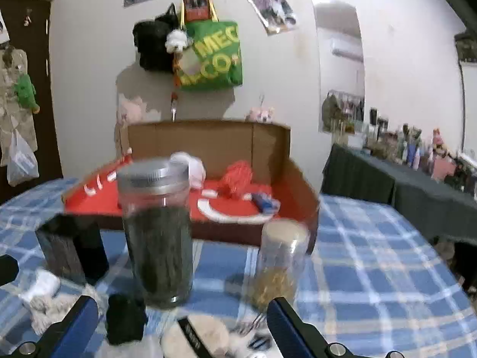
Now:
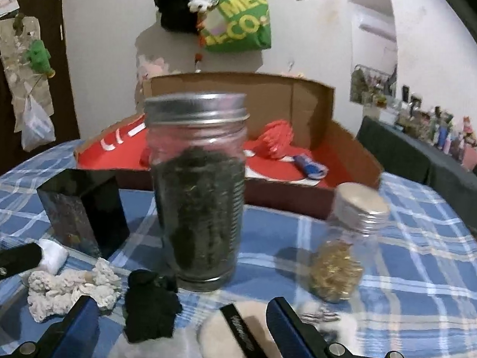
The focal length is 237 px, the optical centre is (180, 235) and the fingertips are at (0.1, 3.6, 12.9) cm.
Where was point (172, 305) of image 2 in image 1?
[140, 317]
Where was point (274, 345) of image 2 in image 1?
[215, 344]
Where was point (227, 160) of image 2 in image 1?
[176, 212]
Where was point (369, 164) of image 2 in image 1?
[311, 198]
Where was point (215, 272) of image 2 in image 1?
[173, 294]
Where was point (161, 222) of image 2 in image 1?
[131, 259]
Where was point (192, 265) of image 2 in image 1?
[156, 290]
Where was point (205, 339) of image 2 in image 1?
[165, 341]
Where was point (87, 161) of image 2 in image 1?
[73, 206]
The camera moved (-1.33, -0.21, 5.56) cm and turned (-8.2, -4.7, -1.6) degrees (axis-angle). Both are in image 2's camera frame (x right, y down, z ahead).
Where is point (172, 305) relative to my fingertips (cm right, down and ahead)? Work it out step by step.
In image 1: (140, 317)
Lens distortion: too large to triangulate
Depth ≈ 13.0 cm
Right of the camera = (x - centre x) × depth / focal length = (172 - 180) × 13.0 / 237 = -0.4 cm
Down from the camera = (y - centre y) × depth / focal length = (305 - 235) × 13.0 / 237 = 3.8 cm
From the fingertips = (right, down, depth) - fingertips = (-0.4, 3.8, 13.0) - (0.1, 3.6, 12.9) = (-0.5, 0.2, 0.1) cm
Between the fingers? yes
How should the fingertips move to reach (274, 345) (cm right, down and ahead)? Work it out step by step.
In image 1: (215, 344)
Lens distortion: too large to triangulate
Depth ≈ 11.2 cm
Right of the camera ≈ 5.1 cm
Down from the camera ≈ 6.1 cm
From the fingertips = (right, down, depth) - fingertips = (5.1, 6.1, 11.2) - (0.1, 3.6, 12.9) = (5.0, 2.5, -1.7) cm
Between the fingers? no
